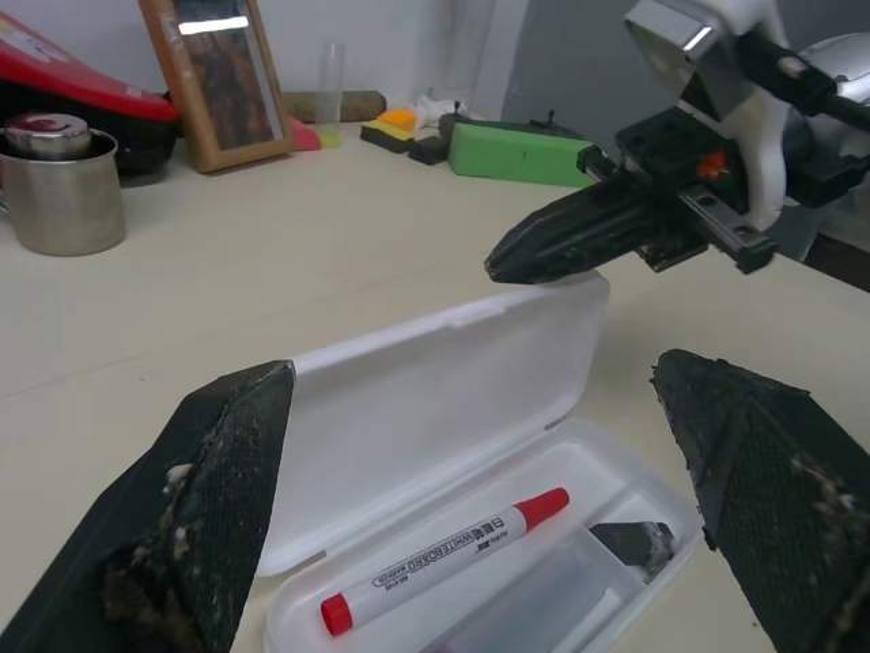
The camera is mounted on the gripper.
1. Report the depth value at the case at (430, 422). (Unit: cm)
Approx. 23.9 centimeters
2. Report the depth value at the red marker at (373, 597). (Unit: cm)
Approx. 21.1 centimeters
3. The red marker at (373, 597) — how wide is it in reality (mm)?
Approx. 14 millimeters
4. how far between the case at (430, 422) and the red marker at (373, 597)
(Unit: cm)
Approx. 7.5 centimeters
